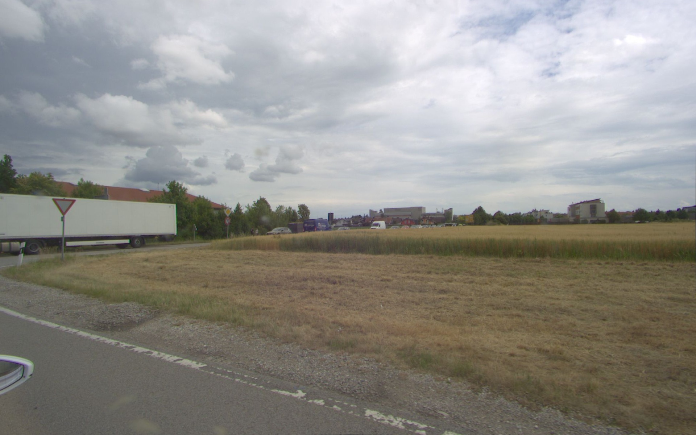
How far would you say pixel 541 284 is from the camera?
969 cm

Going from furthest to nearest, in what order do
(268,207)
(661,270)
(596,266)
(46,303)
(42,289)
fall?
(268,207), (596,266), (661,270), (42,289), (46,303)

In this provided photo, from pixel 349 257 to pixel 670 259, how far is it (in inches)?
534

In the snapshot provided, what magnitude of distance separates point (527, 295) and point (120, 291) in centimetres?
968

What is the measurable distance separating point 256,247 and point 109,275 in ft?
39.1

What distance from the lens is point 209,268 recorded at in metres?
13.5

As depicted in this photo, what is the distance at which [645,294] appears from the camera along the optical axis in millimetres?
8372

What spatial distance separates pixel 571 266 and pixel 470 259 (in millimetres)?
3913

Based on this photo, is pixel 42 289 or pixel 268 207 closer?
pixel 42 289

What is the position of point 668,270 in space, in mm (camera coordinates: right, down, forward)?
(10964, 1538, 12169)

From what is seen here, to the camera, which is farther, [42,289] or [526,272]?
[526,272]

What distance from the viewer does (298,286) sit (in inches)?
372

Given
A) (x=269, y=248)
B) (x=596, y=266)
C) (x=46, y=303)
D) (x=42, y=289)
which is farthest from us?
(x=269, y=248)

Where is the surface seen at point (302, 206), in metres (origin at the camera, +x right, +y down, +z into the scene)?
(-10.21, -3.88, 79.01)

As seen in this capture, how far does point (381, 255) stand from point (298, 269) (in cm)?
659

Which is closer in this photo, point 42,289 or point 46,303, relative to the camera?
point 46,303

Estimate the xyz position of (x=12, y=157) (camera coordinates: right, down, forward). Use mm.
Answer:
(-37159, -7134, 39371)

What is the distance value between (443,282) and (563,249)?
9.79 metres

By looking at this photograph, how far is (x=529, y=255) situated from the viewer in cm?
1708

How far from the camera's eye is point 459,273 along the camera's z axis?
12345 mm

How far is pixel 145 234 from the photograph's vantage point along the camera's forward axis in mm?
32219

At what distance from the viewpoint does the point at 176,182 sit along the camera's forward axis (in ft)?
162

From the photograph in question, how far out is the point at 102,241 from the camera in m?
28.9
